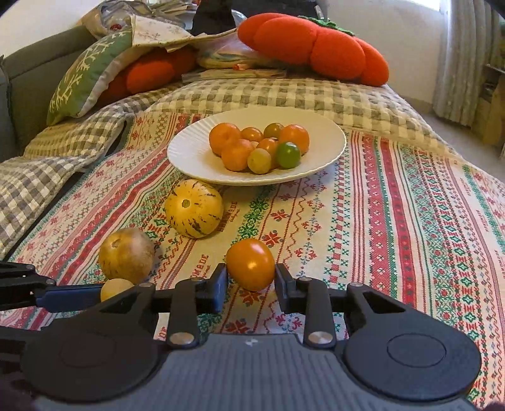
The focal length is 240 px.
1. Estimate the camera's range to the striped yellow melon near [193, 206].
The camera is 19.0 cm from the striped yellow melon near [193, 206].
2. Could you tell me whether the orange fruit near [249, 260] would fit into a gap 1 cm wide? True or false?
false
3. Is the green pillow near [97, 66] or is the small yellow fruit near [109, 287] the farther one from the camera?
The green pillow lies farther out.
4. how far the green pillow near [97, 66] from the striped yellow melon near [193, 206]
The distance is about 48.2 cm.
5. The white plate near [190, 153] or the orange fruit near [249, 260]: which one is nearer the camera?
Looks like the orange fruit.
